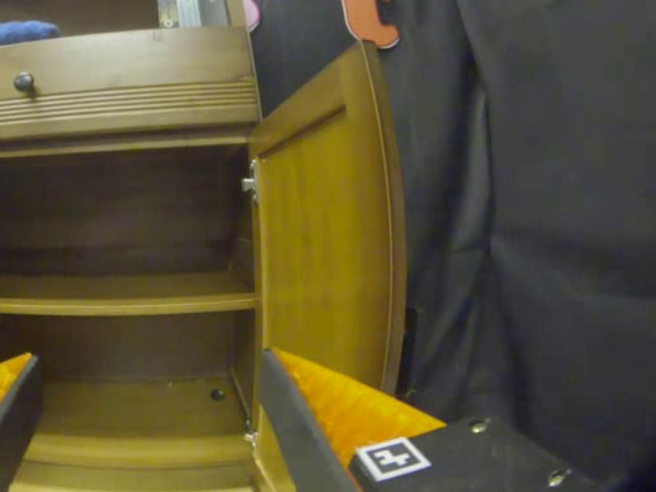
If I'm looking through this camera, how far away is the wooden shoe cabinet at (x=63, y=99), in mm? roughly 380 millimeters
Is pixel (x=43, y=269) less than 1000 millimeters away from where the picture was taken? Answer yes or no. yes
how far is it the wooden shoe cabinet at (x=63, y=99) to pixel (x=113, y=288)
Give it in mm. roughly 340 millimeters
